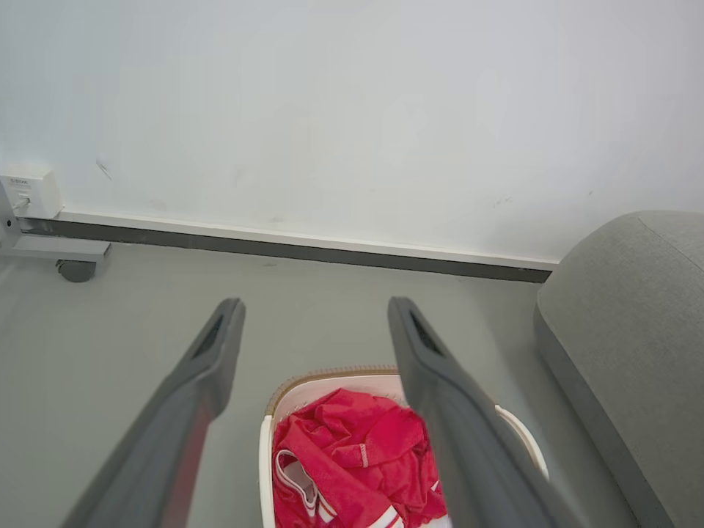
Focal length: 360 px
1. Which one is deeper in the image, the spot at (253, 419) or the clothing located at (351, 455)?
spot at (253, 419)
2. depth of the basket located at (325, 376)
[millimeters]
441
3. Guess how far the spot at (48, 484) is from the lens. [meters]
0.384
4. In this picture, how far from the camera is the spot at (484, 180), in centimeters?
79.8
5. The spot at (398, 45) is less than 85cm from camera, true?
Yes.
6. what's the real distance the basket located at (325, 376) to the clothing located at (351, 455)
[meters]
0.094
